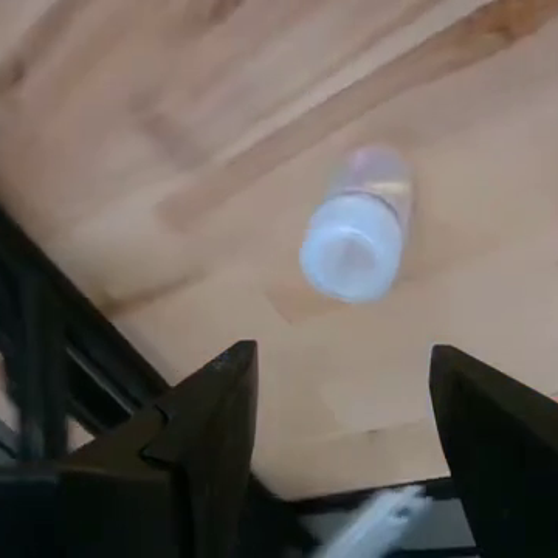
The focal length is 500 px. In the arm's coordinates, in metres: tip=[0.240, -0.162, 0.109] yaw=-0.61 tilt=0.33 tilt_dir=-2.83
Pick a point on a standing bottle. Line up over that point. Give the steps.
Standing bottle: pixel (352, 241)
Where the gripper would land: (377, 240)
Offset right in the image: about -0.008 m
Offset up in the image: about -0.001 m
Image right, in the arm's axes = (cos(yaw), sin(yaw)) = (cos(-0.61), sin(-0.61)) = (0.820, -0.573)
Image up, in the arm's axes = (-sin(yaw), cos(yaw)) = (0.573, 0.820)
Move = offset right * image right + offset up * image up = -0.008 * (0.820, -0.573) + (-0.001) * (0.573, 0.820) = (-0.007, 0.004) m
New position = tip + move = (0.240, -0.162) + (-0.007, 0.004) = (0.233, -0.158) m
Length of the move = sqrt((-0.007)^2 + 0.004^2) = 0.008 m
Lined up already (within 0.02 m)? 0.008 < 0.02, so yes
